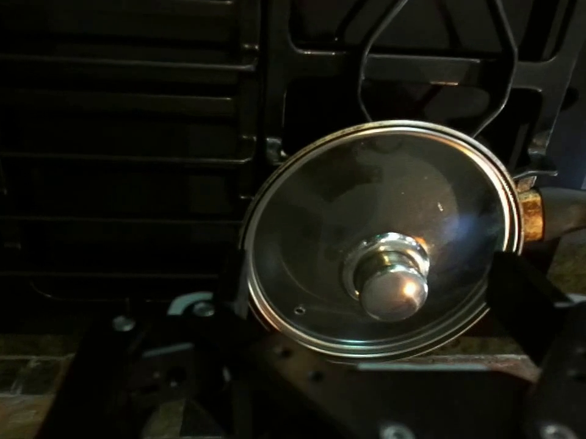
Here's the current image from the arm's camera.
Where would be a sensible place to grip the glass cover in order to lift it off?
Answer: By the knob on top
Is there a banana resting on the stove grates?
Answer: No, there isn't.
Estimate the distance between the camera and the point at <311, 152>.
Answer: about 27.2cm
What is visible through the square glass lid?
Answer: The glass lid is actually round, not square, and its contents are too dark to make out.
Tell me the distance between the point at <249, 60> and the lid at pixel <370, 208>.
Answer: about 13.4cm
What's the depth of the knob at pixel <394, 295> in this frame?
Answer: about 27.8cm
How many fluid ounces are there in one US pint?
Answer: 16 fluid ounces
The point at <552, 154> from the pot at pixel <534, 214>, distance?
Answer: about 10.6cm
